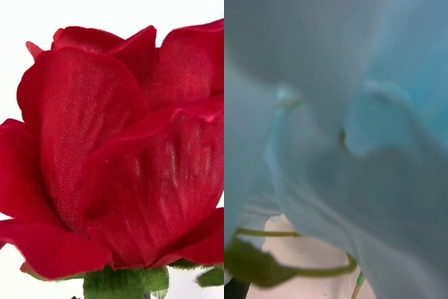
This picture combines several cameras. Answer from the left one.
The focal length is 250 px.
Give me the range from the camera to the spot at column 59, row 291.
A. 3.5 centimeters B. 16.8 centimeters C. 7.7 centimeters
B
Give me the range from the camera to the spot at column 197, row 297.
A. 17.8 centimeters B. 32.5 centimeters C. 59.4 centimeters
A
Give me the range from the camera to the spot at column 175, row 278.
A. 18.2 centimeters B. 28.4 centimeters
A
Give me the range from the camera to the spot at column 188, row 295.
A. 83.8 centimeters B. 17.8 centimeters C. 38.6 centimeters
B
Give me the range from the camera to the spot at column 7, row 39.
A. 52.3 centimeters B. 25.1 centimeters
B
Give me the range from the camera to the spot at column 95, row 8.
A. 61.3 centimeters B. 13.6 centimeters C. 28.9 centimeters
C
